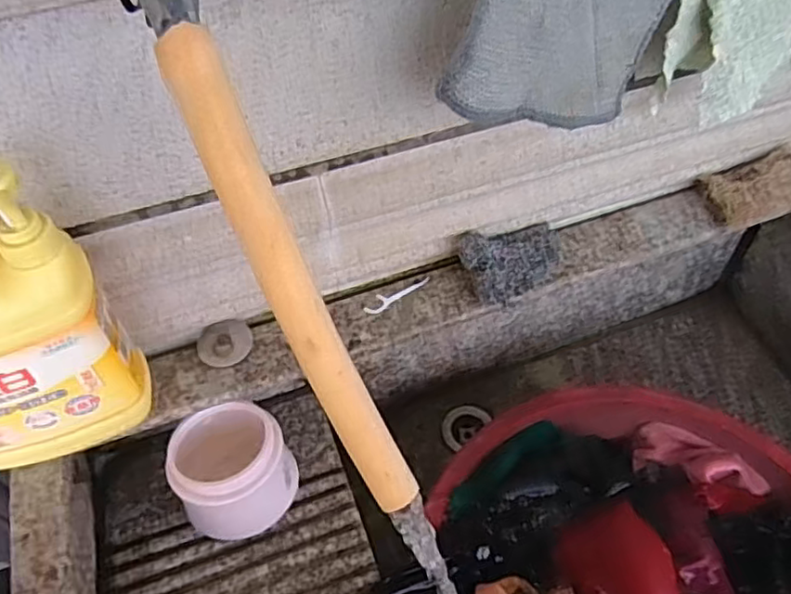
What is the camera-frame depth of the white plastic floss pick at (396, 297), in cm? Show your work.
Edges: (367, 314), (427, 275)
Physical size parallel to the image plane ≈ 6.6 cm
Size in pixels = √((427 - 367)² + (314 - 275)²) = 72 px
Focal length ≈ 650 px
Distance = focal length × physical size / size in pixels = 650 × 6.6 / 72 = 59.6 cm
